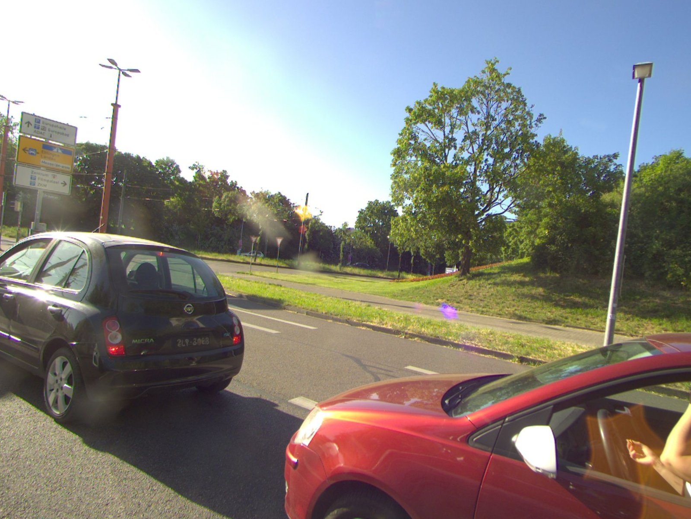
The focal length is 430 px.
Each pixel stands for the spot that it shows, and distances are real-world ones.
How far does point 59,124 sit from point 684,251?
28344mm

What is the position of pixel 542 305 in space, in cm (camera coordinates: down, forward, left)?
(187, 1748, -823)

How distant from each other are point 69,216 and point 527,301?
7050cm

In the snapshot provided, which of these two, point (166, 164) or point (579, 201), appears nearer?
point (579, 201)

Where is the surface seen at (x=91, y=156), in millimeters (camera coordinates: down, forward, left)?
(-14850, 65708, 38208)

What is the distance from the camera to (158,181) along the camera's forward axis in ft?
221

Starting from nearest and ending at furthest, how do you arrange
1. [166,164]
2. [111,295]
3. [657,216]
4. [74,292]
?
[111,295] < [74,292] < [657,216] < [166,164]

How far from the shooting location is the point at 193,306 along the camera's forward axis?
3958mm

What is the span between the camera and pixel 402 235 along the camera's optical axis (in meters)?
26.8

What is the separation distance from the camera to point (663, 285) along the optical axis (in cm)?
1725

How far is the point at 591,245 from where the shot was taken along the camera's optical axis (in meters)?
19.5

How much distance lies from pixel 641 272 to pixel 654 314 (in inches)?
140

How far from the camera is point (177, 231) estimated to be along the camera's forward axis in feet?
236

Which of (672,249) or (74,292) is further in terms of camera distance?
(672,249)

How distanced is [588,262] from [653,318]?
4911 millimetres

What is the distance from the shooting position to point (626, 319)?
49.8 ft

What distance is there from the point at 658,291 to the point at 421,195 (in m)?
10.5

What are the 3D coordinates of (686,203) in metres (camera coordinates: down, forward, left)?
(-2.41, 18.70, -15.28)

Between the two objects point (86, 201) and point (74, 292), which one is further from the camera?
point (86, 201)

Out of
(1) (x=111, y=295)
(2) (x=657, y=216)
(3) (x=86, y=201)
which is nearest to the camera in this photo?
(1) (x=111, y=295)

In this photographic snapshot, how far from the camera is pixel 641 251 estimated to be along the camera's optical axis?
18.3 meters

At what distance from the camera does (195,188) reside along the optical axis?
246 feet

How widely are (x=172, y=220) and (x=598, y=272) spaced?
67398 millimetres
